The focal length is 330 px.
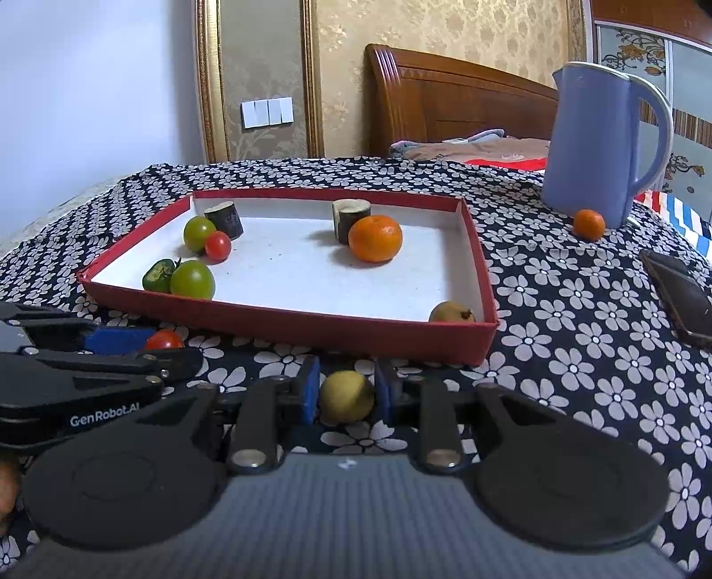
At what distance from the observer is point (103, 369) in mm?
106

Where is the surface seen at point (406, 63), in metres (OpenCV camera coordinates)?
(0.239, -0.880, 1.109)

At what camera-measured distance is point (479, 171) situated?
0.562 m

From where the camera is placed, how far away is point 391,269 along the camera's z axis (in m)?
0.269

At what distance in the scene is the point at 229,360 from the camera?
195mm

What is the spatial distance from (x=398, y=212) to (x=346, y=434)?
0.242m

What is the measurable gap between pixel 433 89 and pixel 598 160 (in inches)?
42.31

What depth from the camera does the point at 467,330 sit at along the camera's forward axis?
16.6 centimetres

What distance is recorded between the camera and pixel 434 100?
121.0 centimetres

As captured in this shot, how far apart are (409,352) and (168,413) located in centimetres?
13.9

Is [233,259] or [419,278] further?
[233,259]

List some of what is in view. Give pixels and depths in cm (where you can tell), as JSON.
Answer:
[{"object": "small orange", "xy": [588, 224], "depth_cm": 31.4}, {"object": "red tomato", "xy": [163, 341], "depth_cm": 17.7}, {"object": "dark phone", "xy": [681, 294]}, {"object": "yellow fruit", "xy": [347, 395], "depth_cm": 14.0}, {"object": "red tray", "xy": [338, 332], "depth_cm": 18.4}, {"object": "blue kettle", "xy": [599, 143], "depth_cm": 32.4}]

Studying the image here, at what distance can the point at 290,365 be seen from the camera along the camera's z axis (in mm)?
189

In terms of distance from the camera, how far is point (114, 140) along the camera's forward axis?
806mm

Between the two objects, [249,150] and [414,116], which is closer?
[249,150]

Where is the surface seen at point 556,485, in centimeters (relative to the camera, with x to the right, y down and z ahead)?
(3.7, 3.6, 4.2)

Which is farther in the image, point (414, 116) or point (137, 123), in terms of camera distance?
point (414, 116)

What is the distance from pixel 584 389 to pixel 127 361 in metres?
0.246
